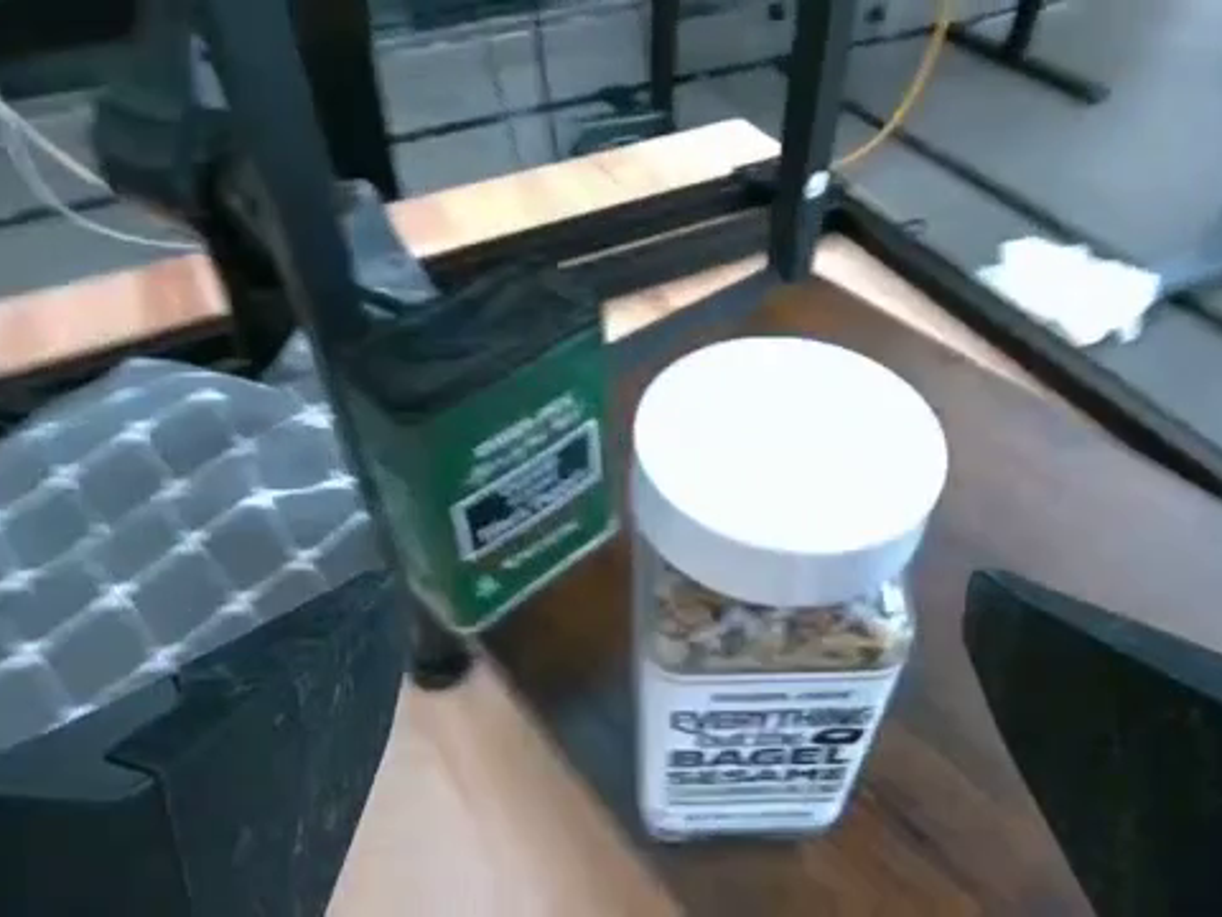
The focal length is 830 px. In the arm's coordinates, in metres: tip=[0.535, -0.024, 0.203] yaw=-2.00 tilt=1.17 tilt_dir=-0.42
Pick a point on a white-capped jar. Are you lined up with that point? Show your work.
White-capped jar: at (785, 587)
Spot straight below the gripper: (683, 732)
Error right in the picture ≈ 0.013 m
Error up in the picture ≈ 0.003 m
Picture right, in the arm's axes = (cos(yaw), sin(yaw)) = (cos(-2.00), sin(-2.00)) = (-0.416, -0.909)
Picture up, in the arm's axes = (-sin(yaw), cos(yaw)) = (0.909, -0.416)
Move = error right · picture right + error up · picture up = 0.013 · (-0.416, -0.909) + 0.003 · (0.909, -0.416) = (-0.003, -0.013) m
Target = tip + move = (0.535, -0.024) + (-0.003, -0.013) = (0.532, -0.037) m
Length of the move = √((-0.003)² + (-0.013)²) = 0.013 m
Lined up (within 0.02 m)? 0.013 < 0.02, so yes
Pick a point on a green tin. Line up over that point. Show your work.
Green tin: at (510, 459)
Spot straight below the gripper: (683, 732)
Error right in the picture ≈ -0.035 m
Error up in the picture ≈ 0.075 m
Picture right, in the arm's axes = (cos(yaw), sin(yaw)) = (cos(-2.00), sin(-2.00)) = (-0.416, -0.909)
Picture up, in the arm's axes = (-sin(yaw), cos(yaw)) = (0.909, -0.416)
Move = error right · picture right + error up · picture up = -0.035 · (-0.416, -0.909) + 0.075 · (0.909, -0.416) = (0.083, 0.001) m
Target = tip + move = (0.535, -0.024) + (0.083, 0.001) = (0.618, -0.023) m
Length of the move = √(0.083² + 0.001²) = 0.083 m
Lined up before the move (within 0.02 m)? 0.083 ≥ 0.02, so no
